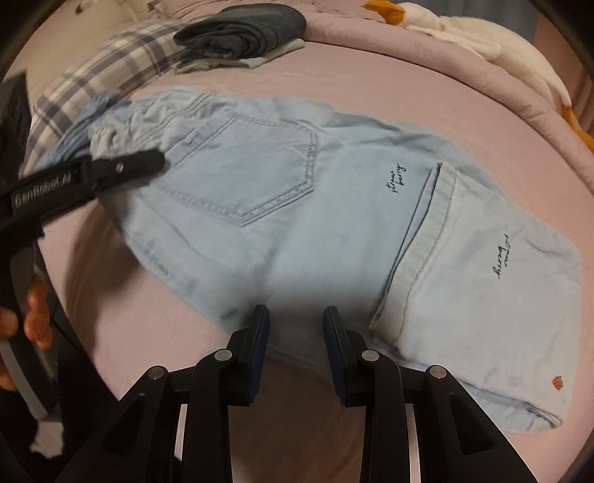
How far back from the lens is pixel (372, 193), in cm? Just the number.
14.3

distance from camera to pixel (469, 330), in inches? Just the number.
4.0

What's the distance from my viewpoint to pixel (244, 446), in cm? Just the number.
9.0

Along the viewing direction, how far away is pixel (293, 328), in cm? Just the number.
11.1

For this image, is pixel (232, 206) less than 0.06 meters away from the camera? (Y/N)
N

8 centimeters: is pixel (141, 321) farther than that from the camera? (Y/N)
Y

